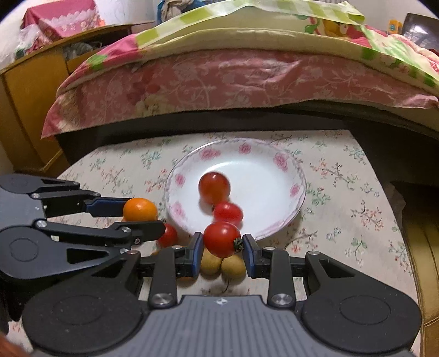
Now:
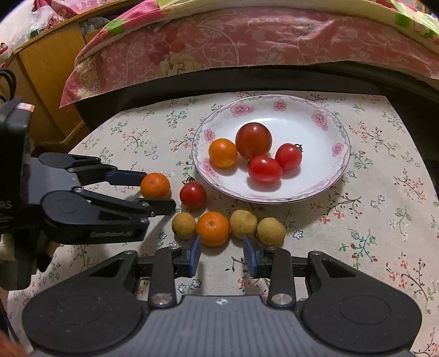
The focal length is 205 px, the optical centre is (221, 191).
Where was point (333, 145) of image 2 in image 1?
[291, 186]
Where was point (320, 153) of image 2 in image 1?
[280, 194]
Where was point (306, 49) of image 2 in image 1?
[272, 91]
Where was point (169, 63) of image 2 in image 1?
[145, 104]
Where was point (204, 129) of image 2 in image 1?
[175, 173]
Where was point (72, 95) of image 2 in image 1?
[53, 127]
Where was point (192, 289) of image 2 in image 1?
hidden
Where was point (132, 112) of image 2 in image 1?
[110, 148]
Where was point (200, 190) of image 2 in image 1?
[172, 232]
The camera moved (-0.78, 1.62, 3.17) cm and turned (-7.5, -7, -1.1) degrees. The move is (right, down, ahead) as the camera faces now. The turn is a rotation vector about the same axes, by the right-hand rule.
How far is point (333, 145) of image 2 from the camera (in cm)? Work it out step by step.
In image 1: (291, 186)
Lens distortion: too large to triangulate
Depth by eye ≈ 20.7 cm
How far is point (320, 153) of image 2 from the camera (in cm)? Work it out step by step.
In image 1: (280, 194)
Lens distortion: too large to triangulate
Depth by eye ≈ 21.6 cm
